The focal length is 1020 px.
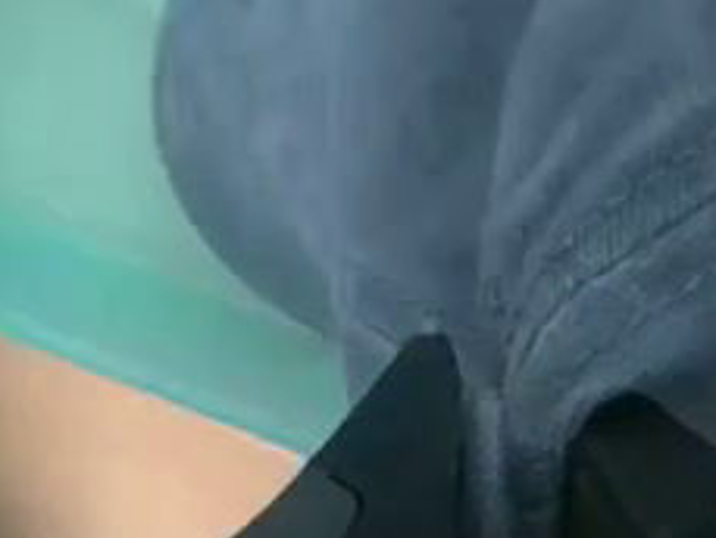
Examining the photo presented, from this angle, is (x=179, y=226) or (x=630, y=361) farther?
(x=179, y=226)

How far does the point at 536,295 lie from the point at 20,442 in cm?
21.9

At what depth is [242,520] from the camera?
0.267 meters

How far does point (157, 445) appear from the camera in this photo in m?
0.268

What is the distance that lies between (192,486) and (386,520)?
208 millimetres

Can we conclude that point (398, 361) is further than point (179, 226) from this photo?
No

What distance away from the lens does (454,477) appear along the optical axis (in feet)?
0.251

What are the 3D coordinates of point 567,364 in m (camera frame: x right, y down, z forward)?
(0.018, 0.008, 0.086)

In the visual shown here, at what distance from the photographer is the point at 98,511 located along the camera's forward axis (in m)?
0.273

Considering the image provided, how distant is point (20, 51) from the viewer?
261mm

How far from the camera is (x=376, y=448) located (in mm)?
79

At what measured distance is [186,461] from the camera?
268 millimetres

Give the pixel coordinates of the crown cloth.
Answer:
(498,348)

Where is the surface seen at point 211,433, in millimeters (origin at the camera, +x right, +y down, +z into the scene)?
(-38, 42, 266)

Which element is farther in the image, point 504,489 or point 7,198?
point 7,198

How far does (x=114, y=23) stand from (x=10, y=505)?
0.430ft

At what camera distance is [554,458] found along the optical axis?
0.275ft
